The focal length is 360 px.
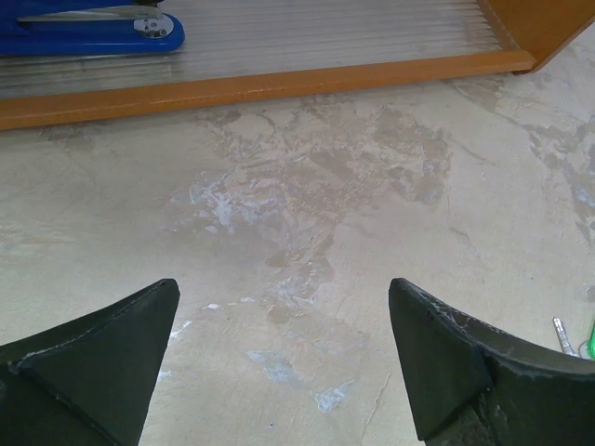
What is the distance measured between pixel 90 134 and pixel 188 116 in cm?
7.0

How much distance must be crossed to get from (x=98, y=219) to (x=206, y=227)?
0.234ft

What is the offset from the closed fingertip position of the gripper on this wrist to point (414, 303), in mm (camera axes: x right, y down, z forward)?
(45, 0, -31)

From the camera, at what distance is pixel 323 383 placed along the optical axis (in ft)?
0.772

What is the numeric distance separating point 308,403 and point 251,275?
90 mm

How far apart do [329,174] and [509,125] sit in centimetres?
19.2

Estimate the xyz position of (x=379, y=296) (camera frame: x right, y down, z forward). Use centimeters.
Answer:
(5.6, 5.1, 26.2)

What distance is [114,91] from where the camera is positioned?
0.248 meters

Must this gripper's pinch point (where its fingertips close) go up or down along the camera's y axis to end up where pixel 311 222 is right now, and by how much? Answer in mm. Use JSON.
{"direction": "up", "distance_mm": 28}

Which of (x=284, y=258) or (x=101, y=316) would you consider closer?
(x=101, y=316)

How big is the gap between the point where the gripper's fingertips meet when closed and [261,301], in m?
0.101

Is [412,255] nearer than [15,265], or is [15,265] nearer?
[15,265]

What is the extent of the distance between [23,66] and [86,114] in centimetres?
7.3

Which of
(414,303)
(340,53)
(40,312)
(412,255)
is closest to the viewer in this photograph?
(414,303)

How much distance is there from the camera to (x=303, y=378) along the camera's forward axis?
0.234m

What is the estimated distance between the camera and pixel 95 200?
243 millimetres

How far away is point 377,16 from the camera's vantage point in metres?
0.352

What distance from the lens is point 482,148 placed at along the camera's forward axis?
32.6 centimetres

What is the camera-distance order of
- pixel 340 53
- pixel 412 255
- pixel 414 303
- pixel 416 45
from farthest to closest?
1. pixel 416 45
2. pixel 340 53
3. pixel 412 255
4. pixel 414 303

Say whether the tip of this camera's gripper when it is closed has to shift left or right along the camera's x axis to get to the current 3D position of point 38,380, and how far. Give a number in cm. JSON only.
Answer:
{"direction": "left", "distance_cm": 4.2}

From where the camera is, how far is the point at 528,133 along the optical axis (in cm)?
34.4

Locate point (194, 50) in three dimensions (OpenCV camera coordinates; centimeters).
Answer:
(-8.8, -14.5, 29.6)

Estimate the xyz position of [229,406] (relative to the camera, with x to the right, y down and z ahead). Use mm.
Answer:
(-45, 110, 220)

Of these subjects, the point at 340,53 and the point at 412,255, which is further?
the point at 340,53

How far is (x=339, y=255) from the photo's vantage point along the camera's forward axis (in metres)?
0.265

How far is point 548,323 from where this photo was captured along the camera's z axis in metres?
0.282

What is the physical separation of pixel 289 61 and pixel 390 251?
0.183 m
